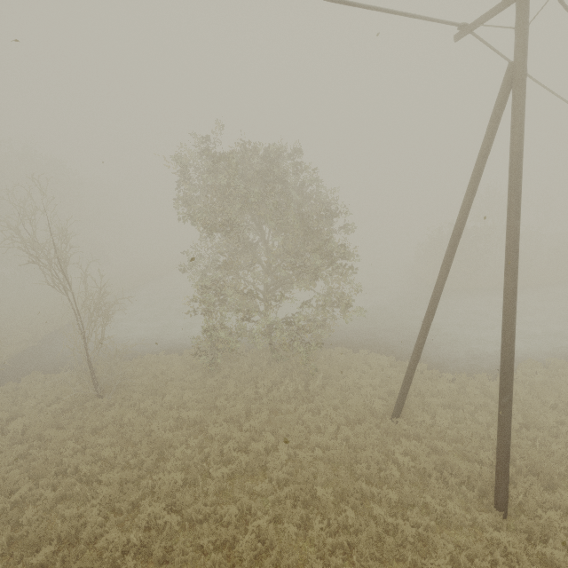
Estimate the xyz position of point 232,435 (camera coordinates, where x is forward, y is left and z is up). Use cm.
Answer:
(1034, 186, -551)

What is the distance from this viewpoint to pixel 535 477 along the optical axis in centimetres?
819

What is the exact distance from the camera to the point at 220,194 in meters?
12.3

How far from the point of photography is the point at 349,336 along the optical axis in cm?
1891

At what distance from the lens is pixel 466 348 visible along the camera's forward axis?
16531 millimetres

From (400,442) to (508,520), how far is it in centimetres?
320

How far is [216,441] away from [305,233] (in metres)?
8.72

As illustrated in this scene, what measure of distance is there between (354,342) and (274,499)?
11635 millimetres

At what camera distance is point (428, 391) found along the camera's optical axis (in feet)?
40.0

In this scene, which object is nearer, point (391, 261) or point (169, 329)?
point (169, 329)

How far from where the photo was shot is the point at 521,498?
24.7 ft

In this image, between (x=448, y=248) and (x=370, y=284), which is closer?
(x=448, y=248)

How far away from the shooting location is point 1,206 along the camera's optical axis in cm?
2794

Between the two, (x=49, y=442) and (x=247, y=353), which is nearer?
(x=49, y=442)

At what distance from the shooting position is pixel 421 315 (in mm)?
22016

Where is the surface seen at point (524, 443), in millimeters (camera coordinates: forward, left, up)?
(9383, -7931, -5263)

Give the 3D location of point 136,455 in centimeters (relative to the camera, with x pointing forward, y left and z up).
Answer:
(1012, 527, -612)

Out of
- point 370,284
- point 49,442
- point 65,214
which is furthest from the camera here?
point 65,214

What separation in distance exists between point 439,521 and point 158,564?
7.09m

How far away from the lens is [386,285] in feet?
104

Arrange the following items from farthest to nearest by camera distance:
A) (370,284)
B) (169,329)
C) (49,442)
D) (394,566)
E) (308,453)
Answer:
1. (370,284)
2. (169,329)
3. (49,442)
4. (308,453)
5. (394,566)

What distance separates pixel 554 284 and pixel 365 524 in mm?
32818
